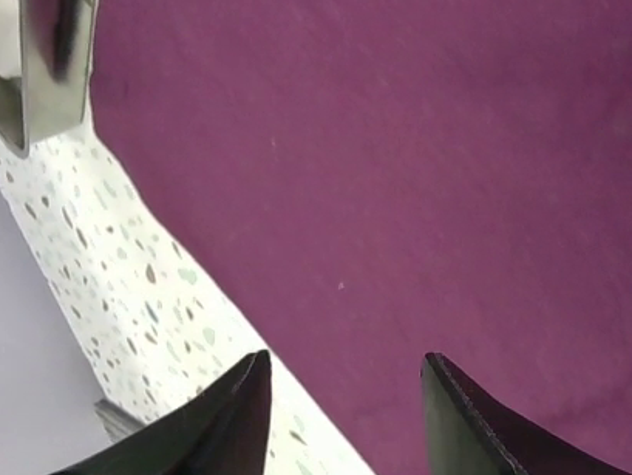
Query: does the spot at pixel [360, 174] sit closer to the lens than the spot at pixel [600, 146] does
Answer yes or no.
Result: no
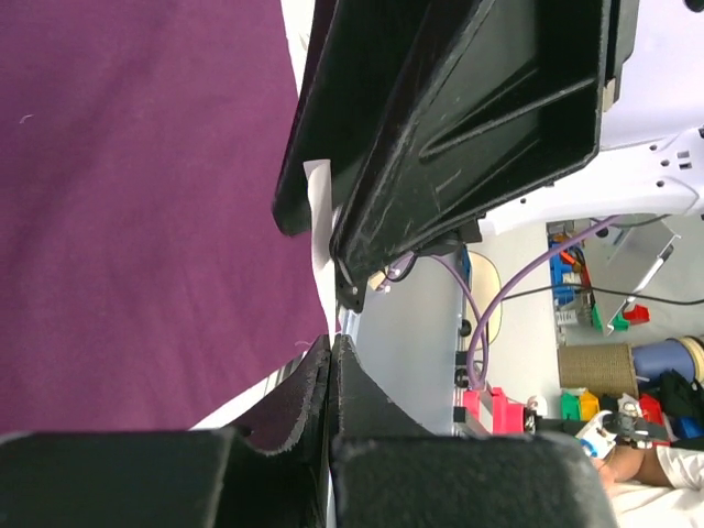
Query: does the spot at pixel [323, 375] sit closer to the lens than the spot at pixel [333, 182] does
Answer yes or no.
Result: yes
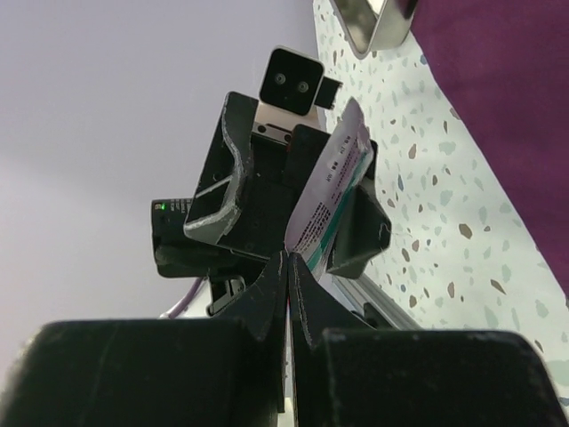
Query: does the spot at pixel [505, 52] sit closer to the lens than the spot at pixel [264, 301] does
Answer yes or no.
Result: no
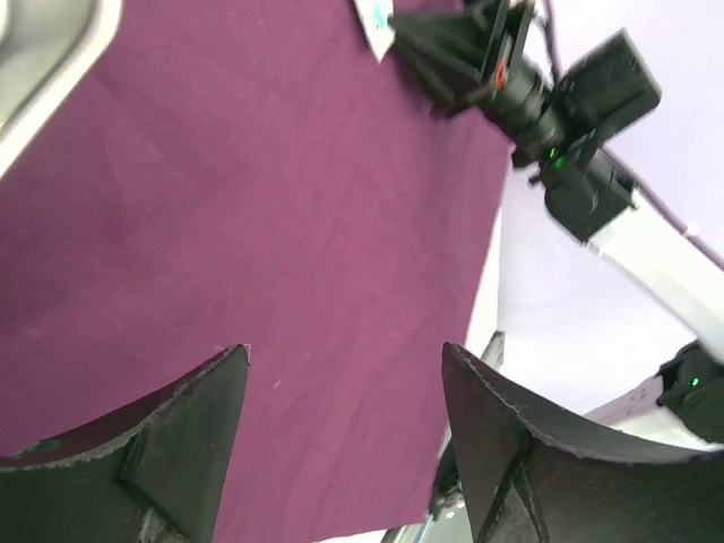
Query: does the spot at pixel [482, 100] sit closer to the lens than the spot at pixel [163, 481] does
Answer yes or no.
Result: no
